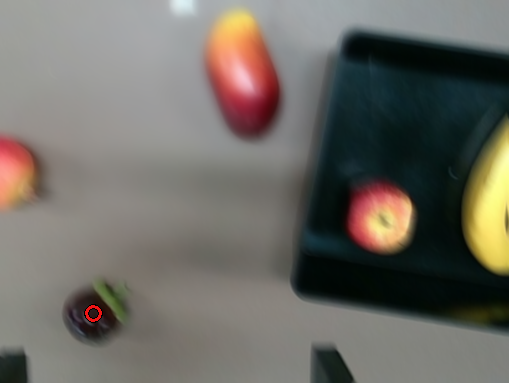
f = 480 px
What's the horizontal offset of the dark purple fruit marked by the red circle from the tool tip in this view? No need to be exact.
Left by 4 in
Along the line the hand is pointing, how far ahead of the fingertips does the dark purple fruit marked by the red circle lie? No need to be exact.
14 in
